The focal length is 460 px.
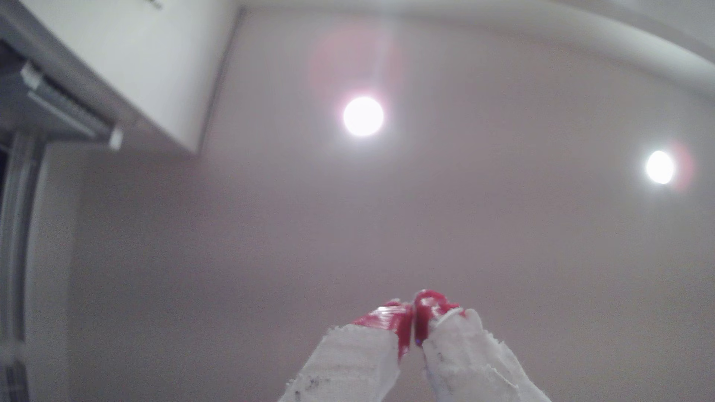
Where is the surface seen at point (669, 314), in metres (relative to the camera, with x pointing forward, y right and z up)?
(1.033, 0.855, -0.303)

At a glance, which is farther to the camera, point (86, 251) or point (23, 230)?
point (86, 251)

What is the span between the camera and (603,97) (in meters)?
1.120

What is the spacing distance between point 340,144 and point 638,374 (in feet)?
3.423

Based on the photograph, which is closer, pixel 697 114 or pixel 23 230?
pixel 23 230

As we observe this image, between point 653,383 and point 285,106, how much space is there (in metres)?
1.305

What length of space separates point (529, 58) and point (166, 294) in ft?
3.815

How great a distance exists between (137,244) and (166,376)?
37.2 centimetres

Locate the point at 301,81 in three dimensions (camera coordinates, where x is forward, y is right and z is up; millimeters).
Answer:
(1138, -190, 335)

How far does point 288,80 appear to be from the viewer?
1.139 m

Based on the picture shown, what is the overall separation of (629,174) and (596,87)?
0.866ft

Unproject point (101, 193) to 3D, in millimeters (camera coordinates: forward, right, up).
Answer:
(1123, -803, 51)

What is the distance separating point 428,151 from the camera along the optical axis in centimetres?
110.6

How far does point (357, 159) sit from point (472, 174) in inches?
11.08

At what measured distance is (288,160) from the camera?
1111 mm

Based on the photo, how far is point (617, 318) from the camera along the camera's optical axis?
103.7cm

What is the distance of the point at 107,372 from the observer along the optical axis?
3.467ft

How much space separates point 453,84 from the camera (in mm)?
1128

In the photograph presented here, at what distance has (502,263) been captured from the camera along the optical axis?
1.066m

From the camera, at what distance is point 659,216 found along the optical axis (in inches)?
42.25
